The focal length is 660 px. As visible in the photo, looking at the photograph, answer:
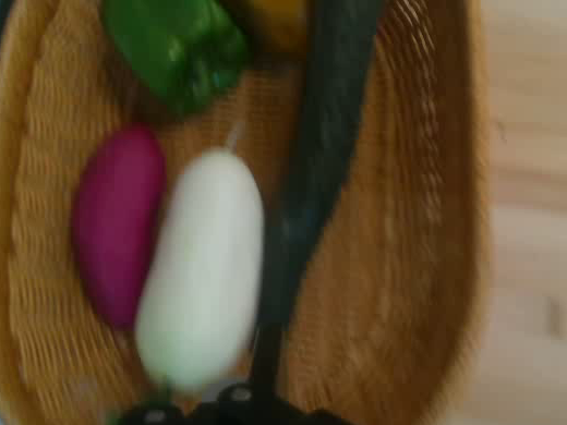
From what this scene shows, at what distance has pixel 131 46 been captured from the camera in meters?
0.366

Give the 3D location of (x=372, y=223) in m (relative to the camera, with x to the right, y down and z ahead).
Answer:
(0.052, 0.007, 0.386)

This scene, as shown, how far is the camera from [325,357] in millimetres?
371

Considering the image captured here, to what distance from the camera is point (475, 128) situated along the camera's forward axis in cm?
32.5

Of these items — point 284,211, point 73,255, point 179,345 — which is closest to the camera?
point 179,345

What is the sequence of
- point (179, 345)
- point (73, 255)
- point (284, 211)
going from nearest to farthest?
point (179, 345), point (284, 211), point (73, 255)

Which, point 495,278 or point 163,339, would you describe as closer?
point 163,339

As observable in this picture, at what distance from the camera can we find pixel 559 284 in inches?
14.39

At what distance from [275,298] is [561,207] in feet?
0.567

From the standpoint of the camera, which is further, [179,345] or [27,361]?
[27,361]

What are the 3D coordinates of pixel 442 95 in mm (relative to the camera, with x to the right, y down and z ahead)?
(89, -66, 371)

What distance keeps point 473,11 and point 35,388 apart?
0.302 m

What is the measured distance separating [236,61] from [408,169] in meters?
0.122

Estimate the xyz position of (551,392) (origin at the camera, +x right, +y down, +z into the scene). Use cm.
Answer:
(14.4, 9.7, 35.2)

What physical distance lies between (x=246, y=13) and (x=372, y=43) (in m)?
0.080

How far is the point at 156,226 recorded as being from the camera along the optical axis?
379mm

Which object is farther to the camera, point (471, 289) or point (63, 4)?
point (63, 4)

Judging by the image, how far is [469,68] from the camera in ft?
1.090

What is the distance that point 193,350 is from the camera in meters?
0.319

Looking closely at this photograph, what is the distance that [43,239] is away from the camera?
38.7 centimetres

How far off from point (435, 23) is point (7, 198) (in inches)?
10.19

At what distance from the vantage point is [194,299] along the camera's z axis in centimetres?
32.2

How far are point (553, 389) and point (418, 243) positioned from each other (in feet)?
0.348
